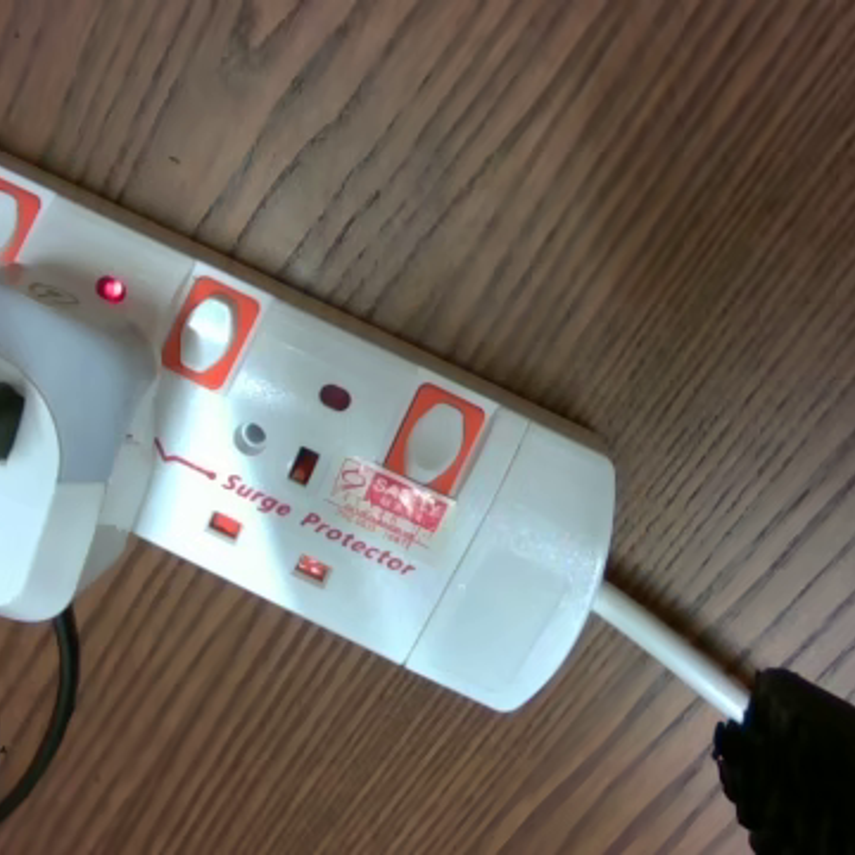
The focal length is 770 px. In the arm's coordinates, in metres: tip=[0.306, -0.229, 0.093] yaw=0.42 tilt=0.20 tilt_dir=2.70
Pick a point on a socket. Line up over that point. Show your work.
Socket: at (333, 476)
Spot straight below the gripper: (421, 490)
Error right in the picture ≈ -0.019 m
Error up in the picture ≈ 0.002 m
Picture right, in the arm's axes = (cos(yaw), sin(yaw)) = (cos(0.42), sin(0.42)) = (0.913, 0.408)
Picture up, in the arm's axes = (-sin(yaw), cos(yaw)) = (-0.408, 0.913)
Move = error right · picture right + error up · picture up = -0.019 · (0.913, 0.408) + 0.002 · (-0.408, 0.913) = (-0.018, -0.006) m
Target = tip + move = (0.306, -0.229) + (-0.018, -0.006) = (0.288, -0.235) m
Distance to move = √((-0.018)² + (-0.006)²) = 0.019 m
Lined up to begin with (within 0.02 m)? 0.019 < 0.02, so yes
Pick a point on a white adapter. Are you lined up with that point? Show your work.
White adapter: at (3, 476)
Spot straight below the gripper: (421, 490)
Error right in the picture ≈ -0.077 m
Error up in the picture ≈ 0.010 m
Picture right, in the arm's axes = (cos(yaw), sin(yaw)) = (cos(0.42), sin(0.42)) = (0.913, 0.408)
Picture up, in the arm's axes = (-sin(yaw), cos(yaw)) = (-0.408, 0.913)
Move = error right · picture right + error up · picture up = -0.077 · (0.913, 0.408) + 0.010 · (-0.408, 0.913) = (-0.074, -0.022) m
Target = tip + move = (0.306, -0.229) + (-0.074, -0.022) = (0.232, -0.251) m
Distance to move = √((-0.074)² + (-0.022)²) = 0.077 m
Lined up (within 0.02 m)? 0.077 ≥ 0.02, so no
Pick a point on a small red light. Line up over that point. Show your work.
Small red light: at (112, 290)
Spot straight below the gripper: (421, 490)
Error right in the picture ≈ -0.069 m
Error up in the picture ≈ 0.041 m
Picture right, in the arm's axes = (cos(yaw), sin(yaw)) = (cos(0.42), sin(0.42)) = (0.913, 0.408)
Picture up, in the arm's axes = (-sin(yaw), cos(yaw)) = (-0.408, 0.913)
Move = error right · picture right + error up · picture up = -0.069 · (0.913, 0.408) + 0.041 · (-0.408, 0.913) = (-0.080, 0.009) m
Target = tip + move = (0.306, -0.229) + (-0.080, 0.009) = (0.226, -0.220) m
Distance to move = √((-0.080)² + 0.009²) = 0.081 m
Lined up to begin with (within 0.02 m)? 0.081 ≥ 0.02, so no
